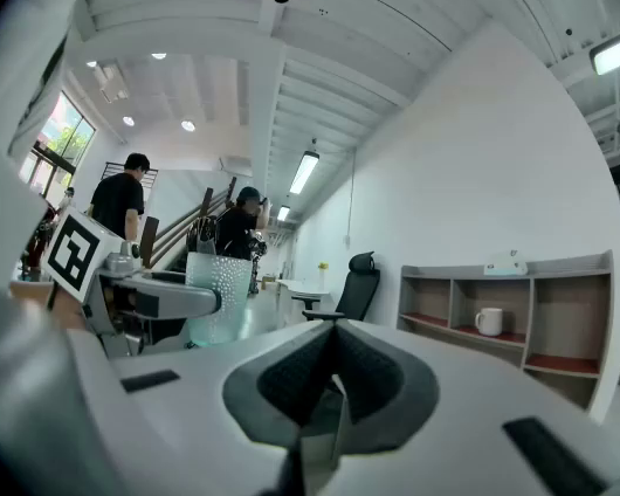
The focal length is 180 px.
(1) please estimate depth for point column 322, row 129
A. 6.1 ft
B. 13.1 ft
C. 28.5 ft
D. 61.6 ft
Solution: A
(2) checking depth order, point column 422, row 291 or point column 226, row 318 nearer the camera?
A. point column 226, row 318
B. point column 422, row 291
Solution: A
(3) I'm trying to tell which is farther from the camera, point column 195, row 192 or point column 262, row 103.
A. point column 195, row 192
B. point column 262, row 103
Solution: A
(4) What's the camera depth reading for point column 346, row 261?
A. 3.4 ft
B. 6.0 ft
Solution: B
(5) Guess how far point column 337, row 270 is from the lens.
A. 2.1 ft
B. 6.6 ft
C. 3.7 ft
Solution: B
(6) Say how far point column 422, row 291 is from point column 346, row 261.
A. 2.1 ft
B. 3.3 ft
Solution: B
